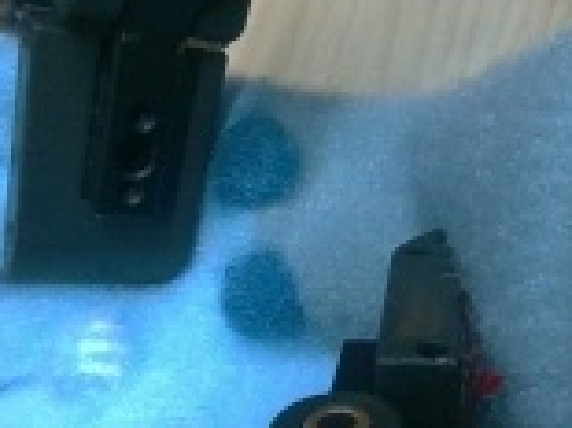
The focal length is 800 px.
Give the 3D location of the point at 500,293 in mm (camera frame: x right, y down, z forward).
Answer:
(23, 9, 84)

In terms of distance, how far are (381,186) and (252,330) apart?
2.4 centimetres

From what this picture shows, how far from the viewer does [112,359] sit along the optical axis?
13.3 centimetres

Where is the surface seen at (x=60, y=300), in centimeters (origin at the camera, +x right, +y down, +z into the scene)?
(-3.4, 1.4, 13.4)

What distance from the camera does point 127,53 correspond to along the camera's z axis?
10.5cm

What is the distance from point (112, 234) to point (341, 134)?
32 mm

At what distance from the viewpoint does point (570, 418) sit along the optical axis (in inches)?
2.92

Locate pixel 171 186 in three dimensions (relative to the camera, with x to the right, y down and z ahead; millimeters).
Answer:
(-14, -3, 106)

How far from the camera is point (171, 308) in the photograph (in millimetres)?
104

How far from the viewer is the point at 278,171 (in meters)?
0.105

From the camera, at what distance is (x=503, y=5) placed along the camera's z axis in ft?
0.797

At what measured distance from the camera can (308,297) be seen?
0.099 meters

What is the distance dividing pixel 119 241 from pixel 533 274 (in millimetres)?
53

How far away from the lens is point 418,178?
9.9 centimetres

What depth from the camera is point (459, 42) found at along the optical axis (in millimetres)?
244

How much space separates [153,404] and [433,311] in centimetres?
4.0

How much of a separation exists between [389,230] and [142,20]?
39 millimetres
